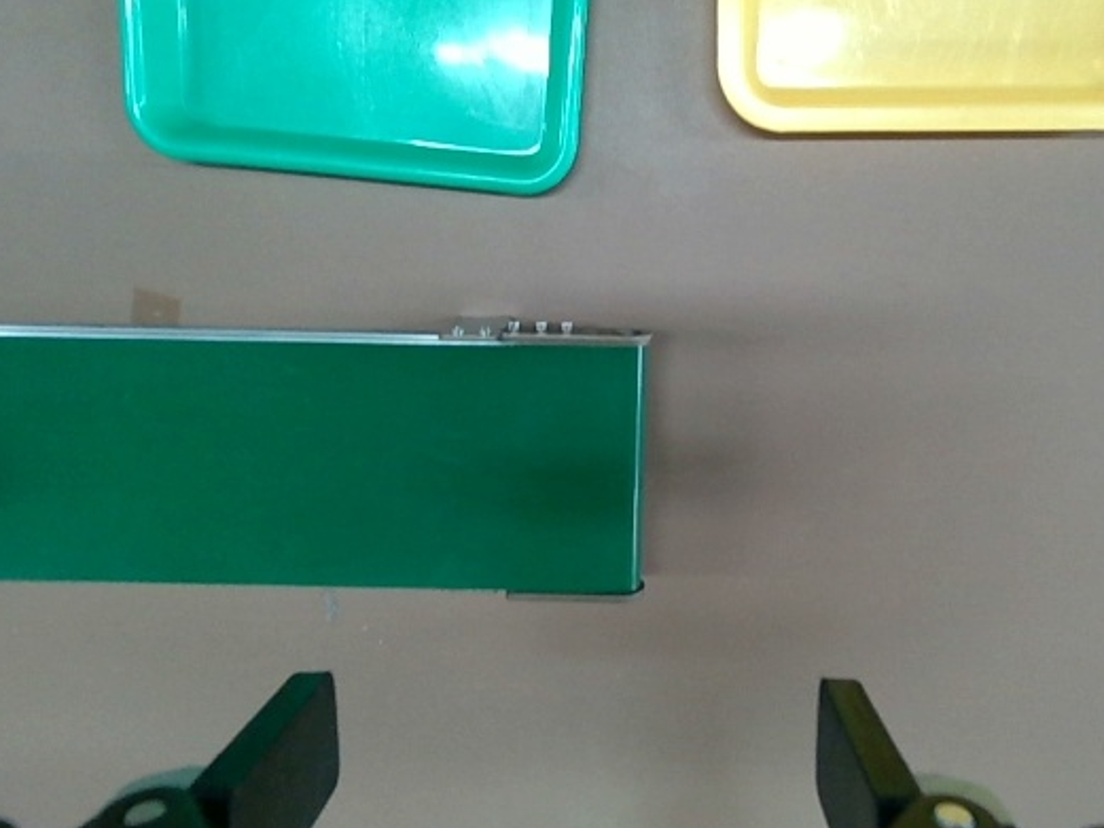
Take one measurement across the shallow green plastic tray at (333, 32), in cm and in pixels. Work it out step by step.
Real size ≈ 25.3 cm
Edge pixels: (123, 42), (583, 42)
Size in pixels = 583 - 123 = 460 px
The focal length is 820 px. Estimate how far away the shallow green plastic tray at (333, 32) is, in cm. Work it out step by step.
Depth = focal length * real size / size in pixels = 820 * 25.3 / 460 = 45.1 cm
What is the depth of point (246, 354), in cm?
44.6
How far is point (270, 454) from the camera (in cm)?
46.1
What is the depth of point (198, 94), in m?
0.475
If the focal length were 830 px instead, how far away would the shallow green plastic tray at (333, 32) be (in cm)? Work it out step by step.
Depth = focal length * real size / size in pixels = 830 * 25.3 / 460 = 45.6 cm
